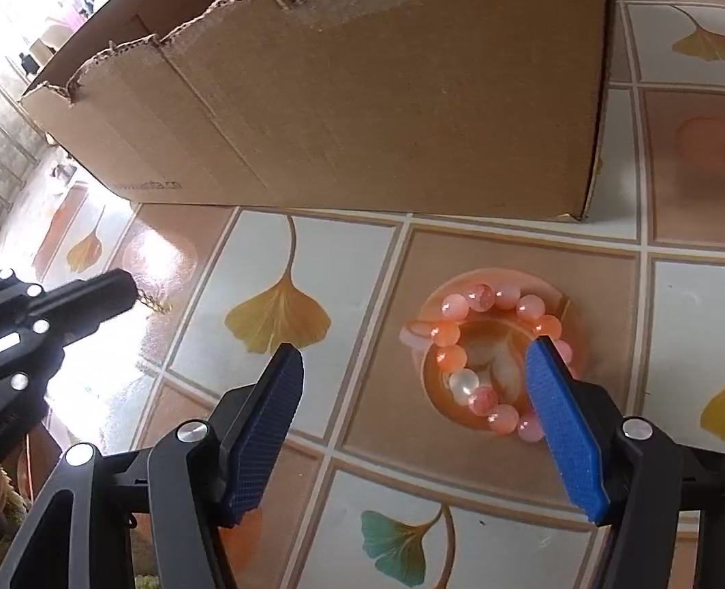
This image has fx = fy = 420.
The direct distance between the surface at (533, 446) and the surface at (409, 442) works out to 4 cm.
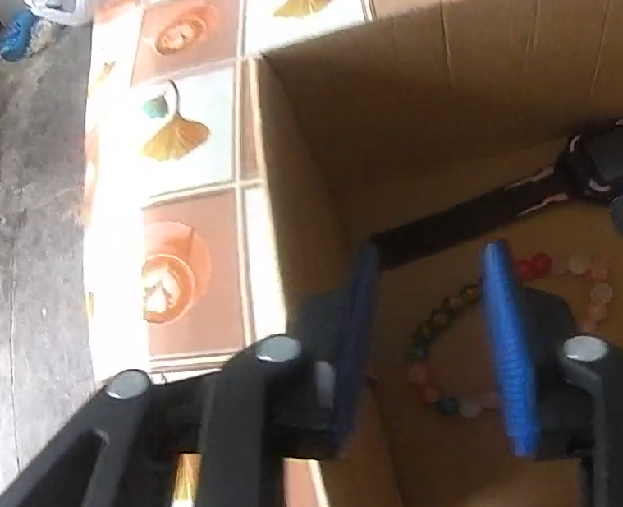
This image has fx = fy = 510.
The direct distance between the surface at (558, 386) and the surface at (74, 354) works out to 92 cm.
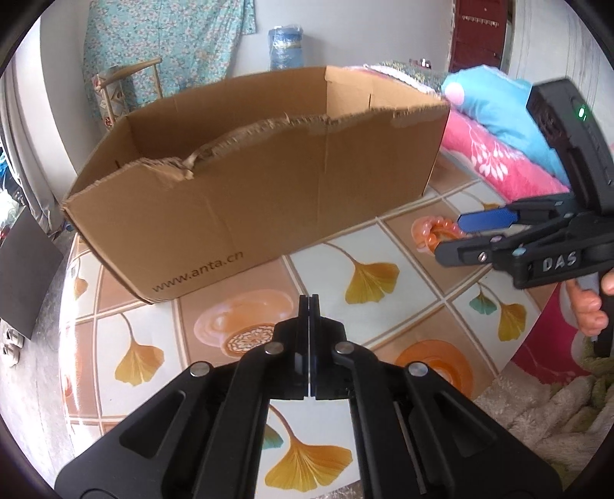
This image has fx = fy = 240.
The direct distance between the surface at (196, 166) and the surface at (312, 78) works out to 28 cm.
